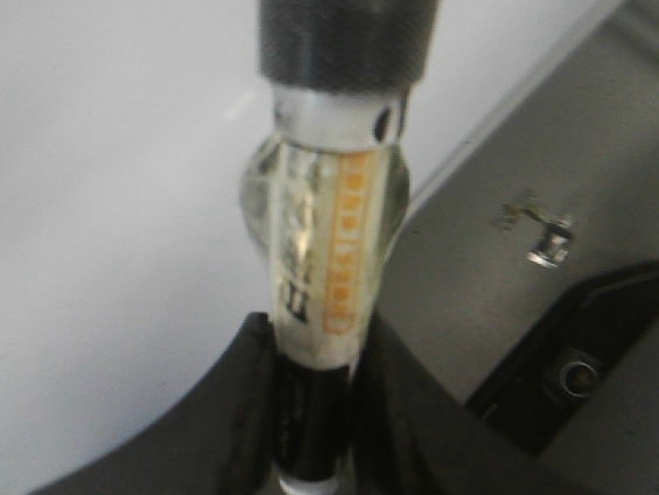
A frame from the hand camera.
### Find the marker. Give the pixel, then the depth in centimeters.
(324, 255), 9 centimetres

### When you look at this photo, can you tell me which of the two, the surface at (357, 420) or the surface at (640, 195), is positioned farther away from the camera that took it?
The surface at (640, 195).

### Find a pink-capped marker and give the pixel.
Not in the image.

